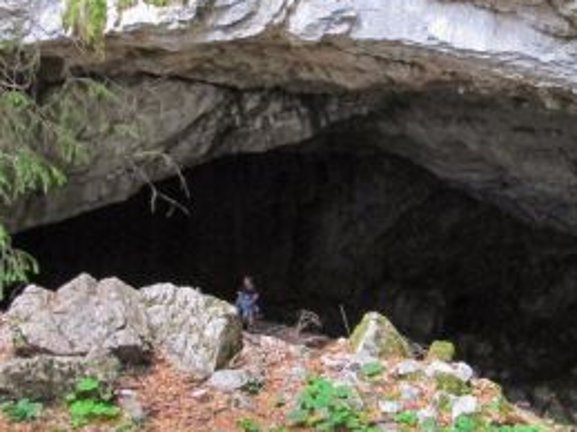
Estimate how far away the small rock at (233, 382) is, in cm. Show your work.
Edge pixels: (205, 382), (262, 382)
True size ≈ 37.9 cm
Size in the image = 262 − 205 = 57 px
Focal length ≈ 1100 px
Depth = focal length × true size / size in the image = 1100 × 37.9 / 57 = 731.4 cm
